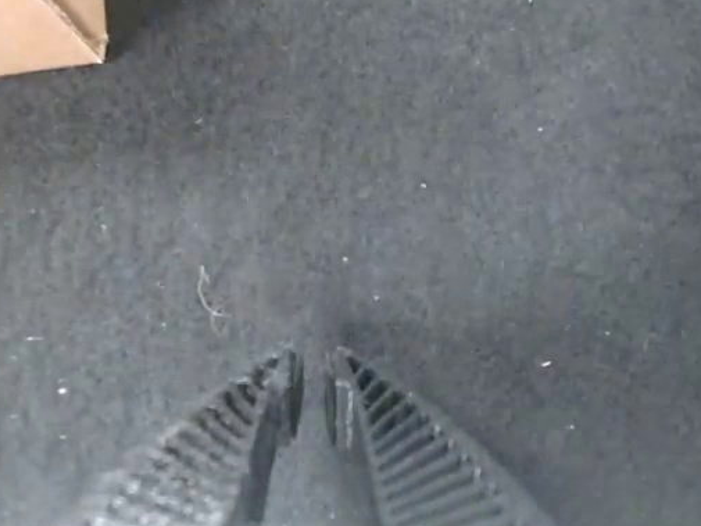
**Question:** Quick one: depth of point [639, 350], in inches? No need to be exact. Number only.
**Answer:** 6

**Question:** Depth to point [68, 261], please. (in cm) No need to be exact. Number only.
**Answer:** 16

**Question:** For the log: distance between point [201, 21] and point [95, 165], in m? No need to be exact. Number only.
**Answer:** 0.05

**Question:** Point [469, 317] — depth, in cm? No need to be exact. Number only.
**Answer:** 15

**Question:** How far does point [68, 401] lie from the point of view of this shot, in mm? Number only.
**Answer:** 158

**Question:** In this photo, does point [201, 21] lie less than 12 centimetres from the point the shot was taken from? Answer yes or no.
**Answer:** No

